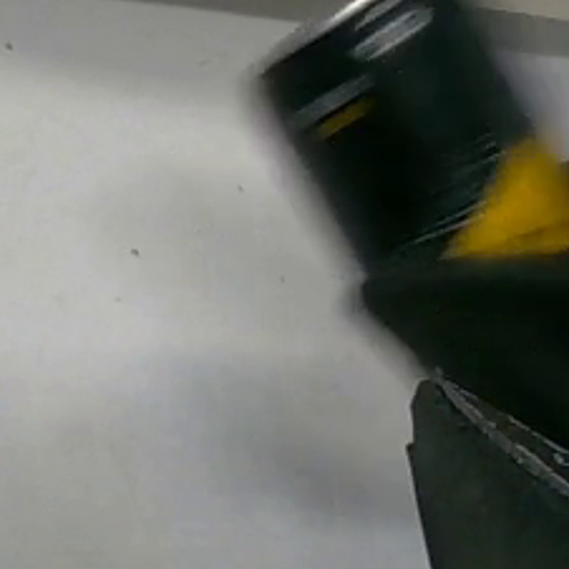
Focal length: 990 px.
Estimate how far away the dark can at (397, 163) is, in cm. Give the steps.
Actual size ≈ 4.4 cm
Edges: (328, 205), (514, 95)
Apparent size = √((514 − 328)² + (205 − 95)²) = 216 px
Depth = focal length × actual size / apparent size = 990 × 4.4 / 216 = 20.2 cm
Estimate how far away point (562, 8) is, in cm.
49.6
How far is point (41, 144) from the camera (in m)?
0.402
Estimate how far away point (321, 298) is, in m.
0.430
